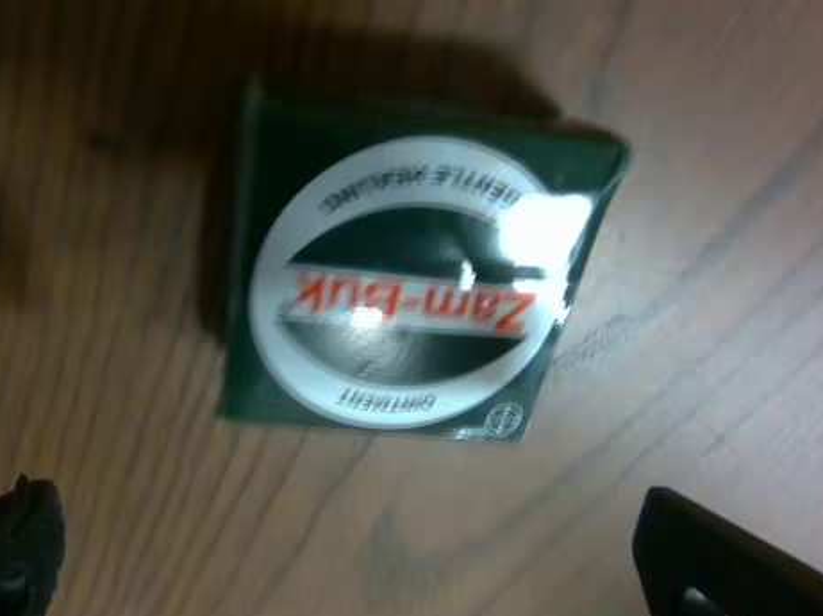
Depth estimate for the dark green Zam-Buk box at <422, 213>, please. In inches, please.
3.6 inches
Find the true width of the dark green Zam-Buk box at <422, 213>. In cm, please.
5.9 centimetres
